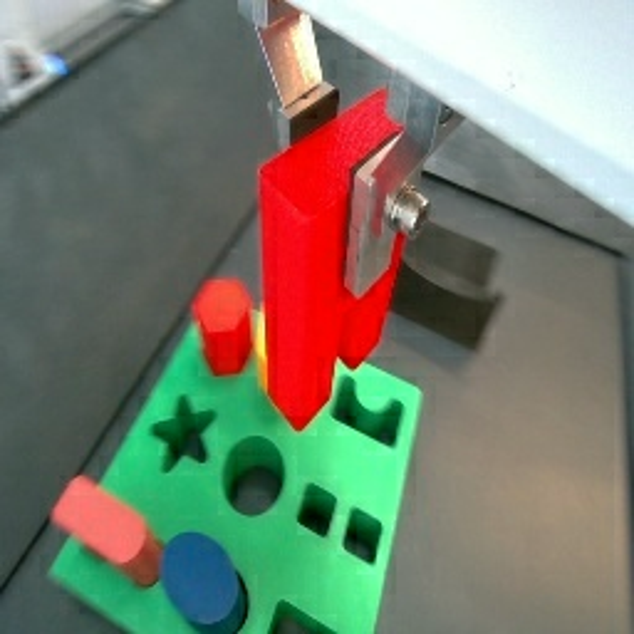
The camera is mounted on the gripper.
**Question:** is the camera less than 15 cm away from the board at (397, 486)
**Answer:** no

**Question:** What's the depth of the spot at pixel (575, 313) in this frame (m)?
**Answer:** 0.493 m

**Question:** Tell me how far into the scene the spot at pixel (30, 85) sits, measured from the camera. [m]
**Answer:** 0.498 m

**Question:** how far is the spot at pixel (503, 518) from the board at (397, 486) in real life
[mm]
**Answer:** 123 mm

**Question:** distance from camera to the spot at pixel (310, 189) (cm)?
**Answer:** 12.4 cm

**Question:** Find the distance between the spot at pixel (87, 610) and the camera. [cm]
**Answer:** 31.2 cm

